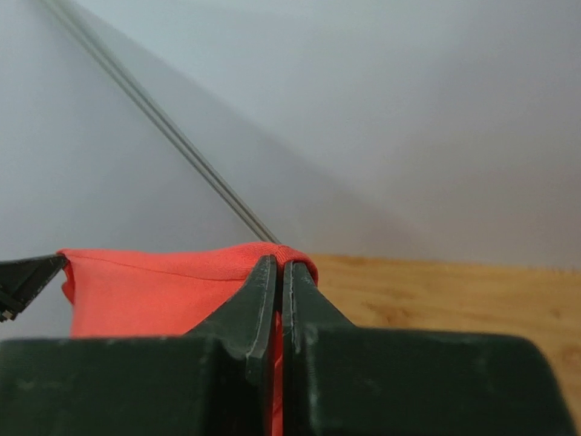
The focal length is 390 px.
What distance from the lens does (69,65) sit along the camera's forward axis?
868 mm

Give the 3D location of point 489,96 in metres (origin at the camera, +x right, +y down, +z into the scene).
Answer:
(0.254, -0.155, 0.501)

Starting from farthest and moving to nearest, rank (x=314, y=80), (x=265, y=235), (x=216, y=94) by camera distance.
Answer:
(x=265, y=235) > (x=216, y=94) > (x=314, y=80)

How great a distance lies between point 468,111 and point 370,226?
38.8 centimetres

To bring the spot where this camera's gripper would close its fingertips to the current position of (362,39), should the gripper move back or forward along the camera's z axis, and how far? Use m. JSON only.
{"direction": "forward", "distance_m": 0.383}

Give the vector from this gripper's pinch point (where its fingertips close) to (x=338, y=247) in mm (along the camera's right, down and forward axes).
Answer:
(131, 61, 882)

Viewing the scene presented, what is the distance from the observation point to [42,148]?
32.81 inches

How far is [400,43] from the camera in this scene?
51.0cm

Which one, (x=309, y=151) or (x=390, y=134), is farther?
(x=309, y=151)

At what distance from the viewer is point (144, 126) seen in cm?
97.4

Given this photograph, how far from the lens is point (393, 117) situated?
0.608m

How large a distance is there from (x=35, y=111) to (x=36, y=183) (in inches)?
6.19

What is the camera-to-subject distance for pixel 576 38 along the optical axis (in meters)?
0.406

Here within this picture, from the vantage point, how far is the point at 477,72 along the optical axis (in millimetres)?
486

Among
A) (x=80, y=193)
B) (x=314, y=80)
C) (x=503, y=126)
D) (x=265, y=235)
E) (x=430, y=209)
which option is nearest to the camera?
(x=503, y=126)

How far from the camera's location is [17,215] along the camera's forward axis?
2.640ft

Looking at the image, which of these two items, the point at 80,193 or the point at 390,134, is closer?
the point at 390,134

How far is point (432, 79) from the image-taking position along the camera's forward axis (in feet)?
1.720

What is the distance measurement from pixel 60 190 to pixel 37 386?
3.162ft

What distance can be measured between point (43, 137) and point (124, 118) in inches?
7.27

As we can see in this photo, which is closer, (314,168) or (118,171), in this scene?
(314,168)

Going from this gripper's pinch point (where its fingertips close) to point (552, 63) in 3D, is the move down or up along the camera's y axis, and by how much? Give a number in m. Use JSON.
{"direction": "up", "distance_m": 0.188}

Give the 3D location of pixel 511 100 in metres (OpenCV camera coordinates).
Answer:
(0.275, -0.147, 0.489)

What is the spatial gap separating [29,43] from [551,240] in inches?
42.71

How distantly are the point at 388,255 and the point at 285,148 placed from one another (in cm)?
35.5

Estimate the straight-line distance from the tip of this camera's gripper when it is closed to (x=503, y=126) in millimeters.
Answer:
491

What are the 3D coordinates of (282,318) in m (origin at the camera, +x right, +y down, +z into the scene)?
(-0.002, 0.022, 0.087)
